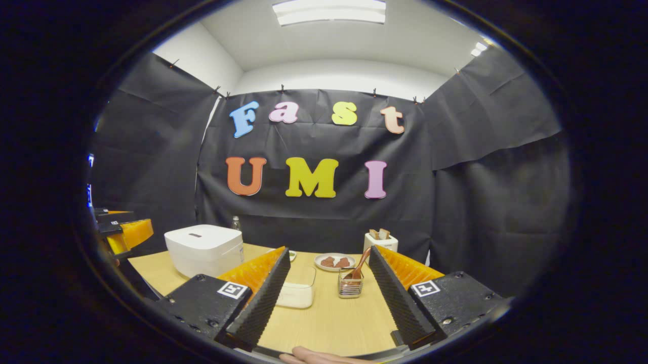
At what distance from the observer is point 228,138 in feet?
3.49

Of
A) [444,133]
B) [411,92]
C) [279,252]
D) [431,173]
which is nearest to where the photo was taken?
[279,252]

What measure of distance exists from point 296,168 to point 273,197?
27.8 centimetres

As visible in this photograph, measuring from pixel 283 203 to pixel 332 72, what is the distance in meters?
1.70

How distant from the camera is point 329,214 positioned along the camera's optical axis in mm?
1095

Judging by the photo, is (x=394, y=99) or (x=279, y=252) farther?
(x=394, y=99)

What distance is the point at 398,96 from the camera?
1241 millimetres

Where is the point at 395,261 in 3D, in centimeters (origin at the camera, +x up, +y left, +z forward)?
(-7.2, -5.7, 11.3)

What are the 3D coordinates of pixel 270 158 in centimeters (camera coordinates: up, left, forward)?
(21.2, 39.4, 109.0)

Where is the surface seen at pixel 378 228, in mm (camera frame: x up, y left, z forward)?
(-349, -369, 1073)

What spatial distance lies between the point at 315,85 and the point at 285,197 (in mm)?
1276

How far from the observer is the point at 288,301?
362mm

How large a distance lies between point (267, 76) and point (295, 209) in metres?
1.84

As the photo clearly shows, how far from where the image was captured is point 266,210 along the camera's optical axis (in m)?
1.07

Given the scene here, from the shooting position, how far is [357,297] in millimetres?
412

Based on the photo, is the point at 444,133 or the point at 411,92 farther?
the point at 411,92

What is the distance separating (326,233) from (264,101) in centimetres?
130.3

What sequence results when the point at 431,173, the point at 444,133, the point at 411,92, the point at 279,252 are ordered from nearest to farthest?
the point at 279,252 → the point at 444,133 → the point at 431,173 → the point at 411,92

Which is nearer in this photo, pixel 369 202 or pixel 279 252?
pixel 279 252

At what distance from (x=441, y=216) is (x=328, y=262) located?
85.6cm

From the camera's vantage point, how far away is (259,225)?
3.458ft

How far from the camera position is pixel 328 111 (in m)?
1.16

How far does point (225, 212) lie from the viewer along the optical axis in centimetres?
100.2
